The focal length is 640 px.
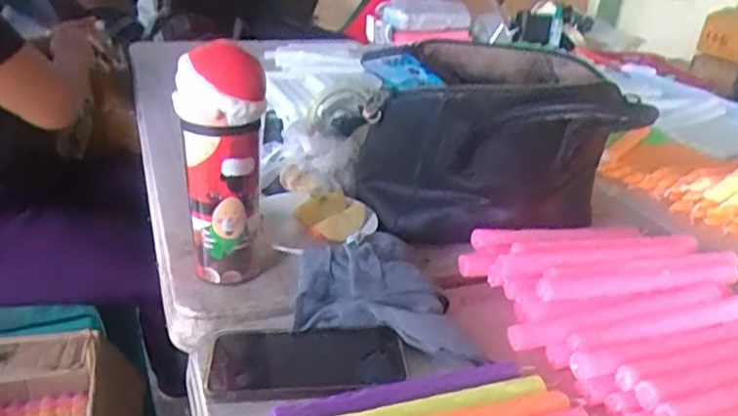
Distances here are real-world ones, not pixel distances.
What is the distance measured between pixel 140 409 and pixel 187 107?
1.573ft

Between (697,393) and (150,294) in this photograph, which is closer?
(697,393)

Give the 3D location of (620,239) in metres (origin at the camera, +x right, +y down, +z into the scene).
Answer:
(0.255, 0.032, 0.651)

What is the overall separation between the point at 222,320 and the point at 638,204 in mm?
593

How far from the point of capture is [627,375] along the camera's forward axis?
494 mm

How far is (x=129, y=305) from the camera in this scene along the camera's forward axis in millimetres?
1079

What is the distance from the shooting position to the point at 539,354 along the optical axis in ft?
1.785

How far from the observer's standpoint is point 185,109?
57.2 cm

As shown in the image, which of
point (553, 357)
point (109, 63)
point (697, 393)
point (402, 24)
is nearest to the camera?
point (697, 393)

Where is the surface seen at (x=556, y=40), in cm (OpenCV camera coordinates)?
(51.2, -45.6, 175.1)

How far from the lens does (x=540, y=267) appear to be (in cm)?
59.6

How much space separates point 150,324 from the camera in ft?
3.657

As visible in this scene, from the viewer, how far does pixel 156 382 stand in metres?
1.319

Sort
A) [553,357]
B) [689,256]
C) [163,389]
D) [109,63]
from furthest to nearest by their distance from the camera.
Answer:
[163,389], [109,63], [689,256], [553,357]

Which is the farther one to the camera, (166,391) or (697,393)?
(166,391)

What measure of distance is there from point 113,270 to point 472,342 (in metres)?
0.688

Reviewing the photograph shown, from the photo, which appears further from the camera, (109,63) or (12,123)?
(109,63)

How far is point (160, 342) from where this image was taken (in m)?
1.166

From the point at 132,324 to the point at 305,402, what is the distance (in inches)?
28.55

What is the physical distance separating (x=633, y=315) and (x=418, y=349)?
0.613 ft

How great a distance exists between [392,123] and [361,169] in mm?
80

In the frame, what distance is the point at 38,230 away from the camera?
951 millimetres

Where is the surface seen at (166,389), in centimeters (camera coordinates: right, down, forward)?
(-41.9, 37.5, 133.0)
